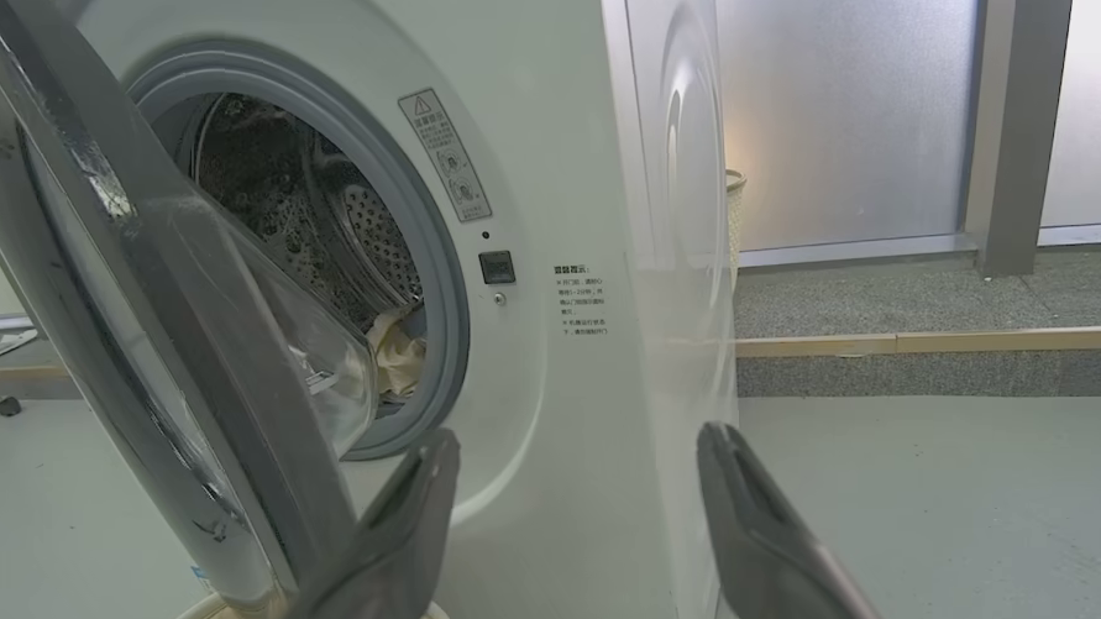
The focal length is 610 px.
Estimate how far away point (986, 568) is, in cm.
73.5
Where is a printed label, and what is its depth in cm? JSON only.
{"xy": [424, 109], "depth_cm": 38.7}
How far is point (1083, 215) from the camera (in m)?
1.178
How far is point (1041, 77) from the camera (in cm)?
100.2
